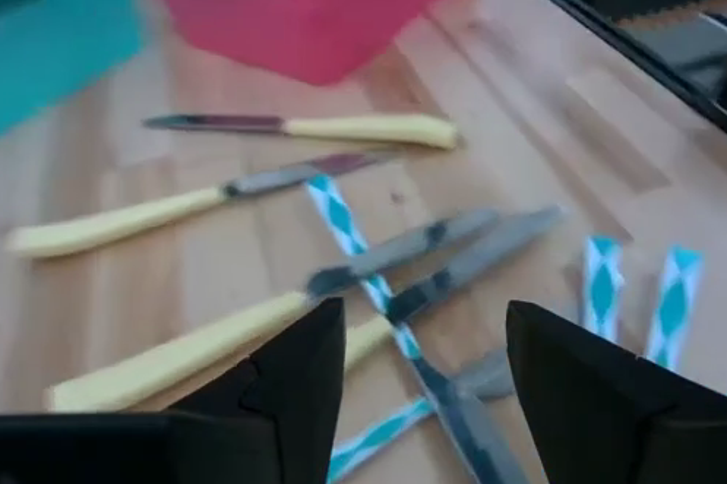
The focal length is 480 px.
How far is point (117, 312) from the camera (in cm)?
23.2
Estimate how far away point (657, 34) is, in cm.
35.1
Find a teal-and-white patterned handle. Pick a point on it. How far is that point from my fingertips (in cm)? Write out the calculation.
Where the fingertips would meet: at (426, 319), depth ≈ 11.0 cm
Teal-and-white patterned handle: at (680, 275), depth ≈ 20.3 cm
Ahead = object depth − fingertip depth = 20.3 − 11.0 = 9.3 cm
Right of the fingertips ≈ 11.9 cm
Down from the fingertips ≈ -0.2 cm
Total distance = √(ahead² + right² + down²) = √(9.3² + 11.9² + (-0.2)²) = 15.1 cm
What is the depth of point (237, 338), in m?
0.209
